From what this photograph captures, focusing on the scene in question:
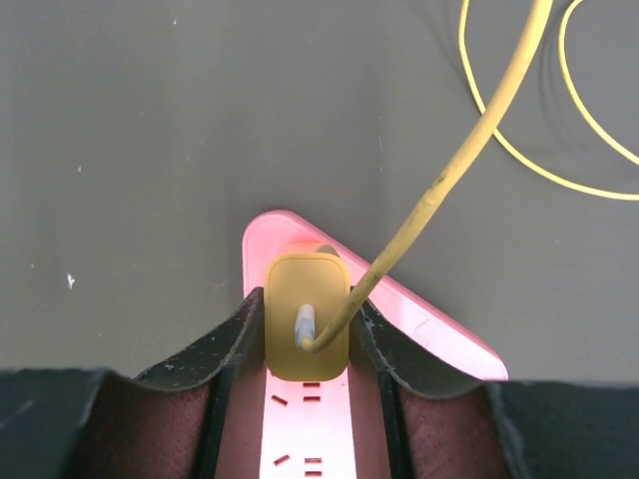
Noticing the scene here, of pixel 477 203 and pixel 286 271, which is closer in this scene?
pixel 286 271

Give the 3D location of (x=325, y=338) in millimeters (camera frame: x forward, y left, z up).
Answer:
(116, -2, -28)

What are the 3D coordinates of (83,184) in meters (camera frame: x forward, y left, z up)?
(0.177, 0.108, 0.027)

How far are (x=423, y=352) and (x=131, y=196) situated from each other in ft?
0.501

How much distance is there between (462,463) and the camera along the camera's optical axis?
0.042 meters

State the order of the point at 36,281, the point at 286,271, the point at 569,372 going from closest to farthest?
the point at 286,271 → the point at 36,281 → the point at 569,372

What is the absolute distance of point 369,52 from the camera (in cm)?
19.7

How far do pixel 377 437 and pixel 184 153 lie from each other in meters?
0.156

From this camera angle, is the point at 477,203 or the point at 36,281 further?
the point at 477,203

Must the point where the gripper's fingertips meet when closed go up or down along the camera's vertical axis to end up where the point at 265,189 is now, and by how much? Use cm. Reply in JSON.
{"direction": "up", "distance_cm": 4.7}

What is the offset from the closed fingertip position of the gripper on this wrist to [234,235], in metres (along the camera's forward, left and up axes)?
(0.043, 0.038, 0.024)

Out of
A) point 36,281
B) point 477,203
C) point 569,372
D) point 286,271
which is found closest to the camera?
point 286,271

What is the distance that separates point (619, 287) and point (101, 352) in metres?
0.294

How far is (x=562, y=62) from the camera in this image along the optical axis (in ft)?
0.696

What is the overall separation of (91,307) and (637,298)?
1.021ft

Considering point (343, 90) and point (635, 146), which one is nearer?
point (343, 90)

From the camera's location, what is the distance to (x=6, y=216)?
0.565ft

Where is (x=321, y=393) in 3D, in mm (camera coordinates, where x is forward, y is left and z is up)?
(169, -1, -65)

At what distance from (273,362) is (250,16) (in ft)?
0.524

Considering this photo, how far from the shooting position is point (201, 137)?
0.608 ft

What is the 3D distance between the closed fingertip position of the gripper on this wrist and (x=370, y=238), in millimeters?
68

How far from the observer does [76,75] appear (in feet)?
0.568

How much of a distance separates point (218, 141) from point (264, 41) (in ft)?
0.174

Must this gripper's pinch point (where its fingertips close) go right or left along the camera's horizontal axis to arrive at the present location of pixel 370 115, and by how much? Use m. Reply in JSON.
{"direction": "right", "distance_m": 0.030}

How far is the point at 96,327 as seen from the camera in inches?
7.20

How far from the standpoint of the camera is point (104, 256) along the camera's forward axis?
18.1cm

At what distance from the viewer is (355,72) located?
0.197 metres
